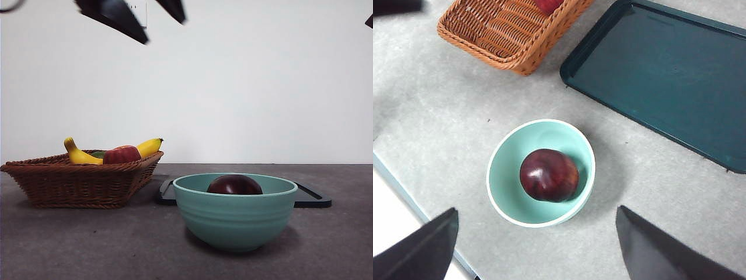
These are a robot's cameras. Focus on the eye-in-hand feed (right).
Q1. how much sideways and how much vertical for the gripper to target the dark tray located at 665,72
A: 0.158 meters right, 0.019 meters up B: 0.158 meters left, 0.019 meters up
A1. A: 0.158 meters right, 0.019 meters up

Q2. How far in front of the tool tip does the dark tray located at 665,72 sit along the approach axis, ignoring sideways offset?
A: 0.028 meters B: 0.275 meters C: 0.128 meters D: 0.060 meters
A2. B: 0.275 meters

